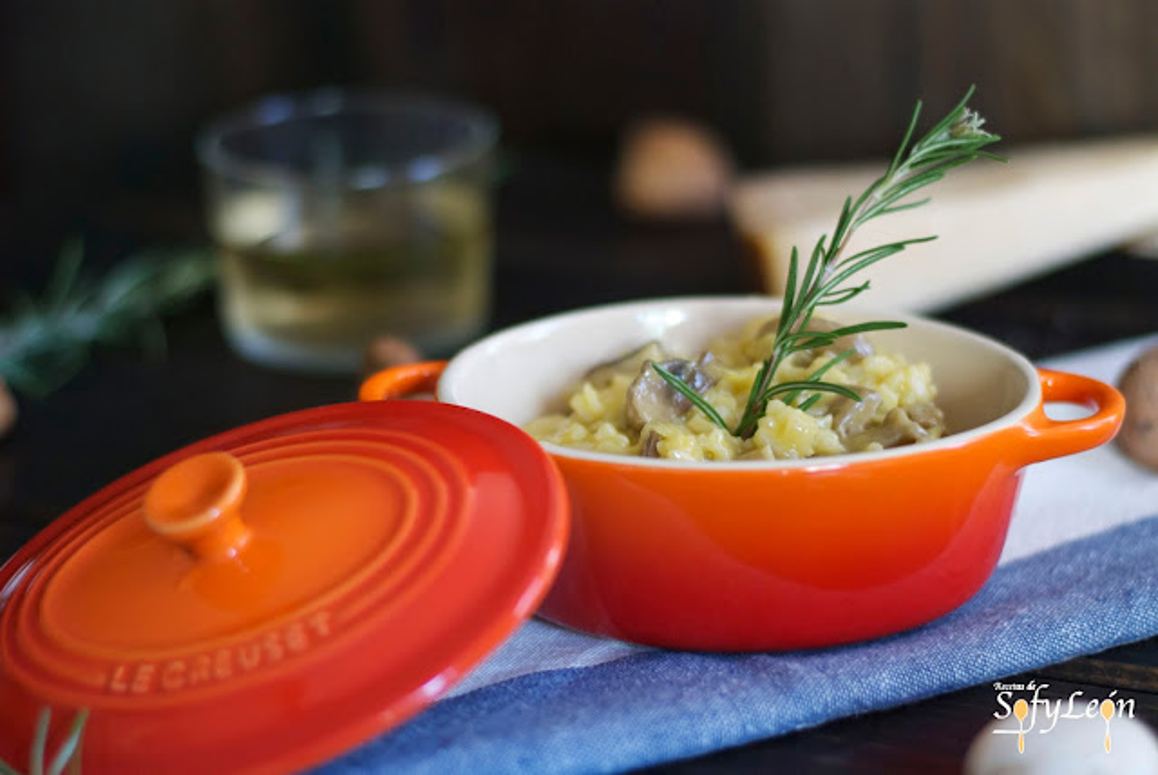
Would you say the glass tumbler or the orange cocotte at column 775, row 509 is farther from the camera?
Answer: The glass tumbler is further.
Is the rim of glass located more distant from the camera compared to the risotto?
Answer: yes
What's the distance to the white interior of cocotte at column 693, row 325 from the camera position?
Answer: Somewhere near 46.3 centimeters.
Does the camera see the spot at column 892, row 375 from a shorter distance than the spot at column 198, row 607?
Answer: no
What's the z-distance of the spot at column 952, row 451 from the camera?
Answer: Roughly 38.6 centimeters.
Estimate depth: the spot at column 664, row 506.
Answer: Close to 38.5 centimeters.
